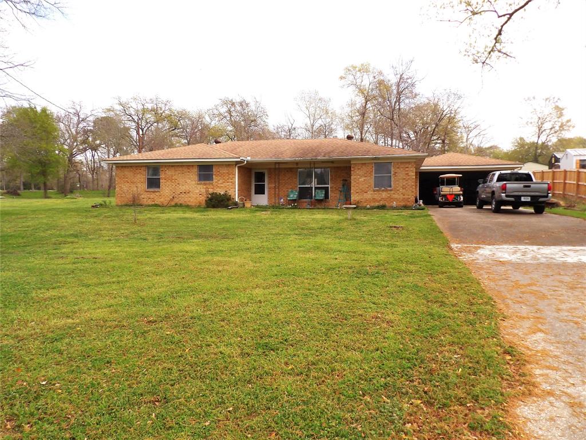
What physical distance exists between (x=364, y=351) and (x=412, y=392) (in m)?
0.59

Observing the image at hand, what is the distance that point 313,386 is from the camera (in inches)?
98.0

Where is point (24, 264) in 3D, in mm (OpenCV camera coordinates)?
(-4725, 782, 6105)

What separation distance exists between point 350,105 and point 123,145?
29176 millimetres

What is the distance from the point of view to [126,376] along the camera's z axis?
2633 millimetres

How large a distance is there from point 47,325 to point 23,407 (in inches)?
54.0

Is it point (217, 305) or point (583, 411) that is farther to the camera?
point (217, 305)

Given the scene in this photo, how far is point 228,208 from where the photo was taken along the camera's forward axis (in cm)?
1700

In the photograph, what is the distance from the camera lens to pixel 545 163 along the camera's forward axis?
2063 inches

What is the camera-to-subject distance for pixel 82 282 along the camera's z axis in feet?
16.2

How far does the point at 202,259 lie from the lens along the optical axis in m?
6.30

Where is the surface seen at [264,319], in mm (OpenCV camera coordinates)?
(-299, 1034, 3586)

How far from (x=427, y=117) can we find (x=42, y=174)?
1662 inches

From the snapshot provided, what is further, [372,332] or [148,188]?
[148,188]

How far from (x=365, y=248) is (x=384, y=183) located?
10.9m

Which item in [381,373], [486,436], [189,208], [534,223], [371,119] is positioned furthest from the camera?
[371,119]

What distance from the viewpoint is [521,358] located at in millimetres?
2871

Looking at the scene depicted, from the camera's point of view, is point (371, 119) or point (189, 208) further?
point (371, 119)

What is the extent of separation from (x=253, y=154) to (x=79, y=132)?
35.3 metres

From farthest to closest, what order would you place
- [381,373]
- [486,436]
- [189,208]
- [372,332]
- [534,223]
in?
[189,208] → [534,223] → [372,332] → [381,373] → [486,436]

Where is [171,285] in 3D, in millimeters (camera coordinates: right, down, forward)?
(-1662, 900, 4758)

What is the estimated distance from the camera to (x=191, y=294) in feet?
14.4

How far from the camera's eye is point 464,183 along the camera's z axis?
22609 mm
